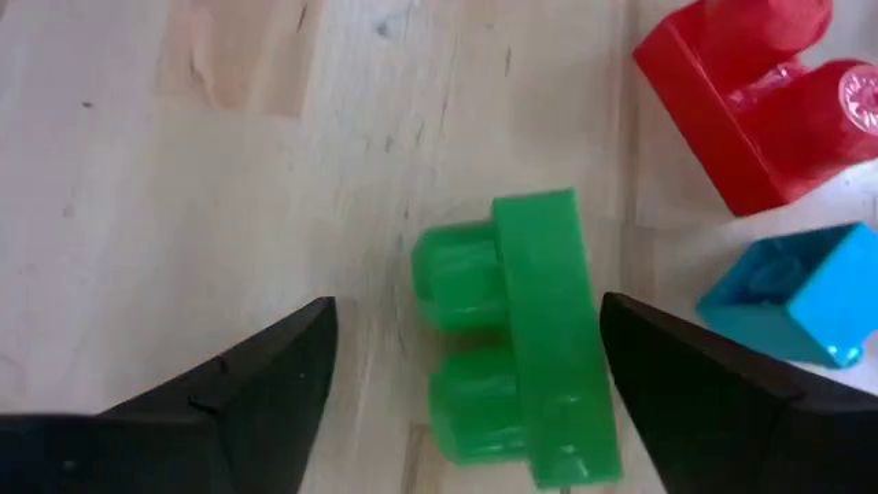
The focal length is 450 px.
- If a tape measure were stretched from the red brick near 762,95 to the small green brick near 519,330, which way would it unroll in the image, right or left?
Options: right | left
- left
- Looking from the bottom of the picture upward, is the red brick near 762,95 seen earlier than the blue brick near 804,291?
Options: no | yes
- no
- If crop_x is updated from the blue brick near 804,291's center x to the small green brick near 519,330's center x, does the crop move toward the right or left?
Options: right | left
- left
